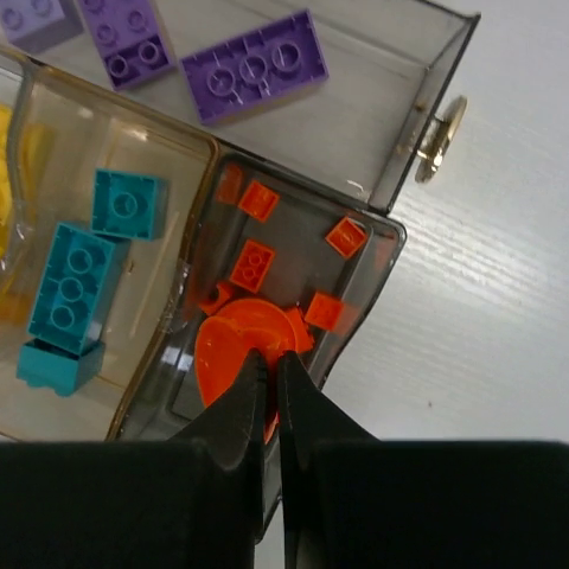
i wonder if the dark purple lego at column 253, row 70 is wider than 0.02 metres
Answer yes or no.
yes

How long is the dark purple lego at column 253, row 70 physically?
Roughly 0.062 metres at its longest.

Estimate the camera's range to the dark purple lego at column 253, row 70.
Approximately 0.218 metres.

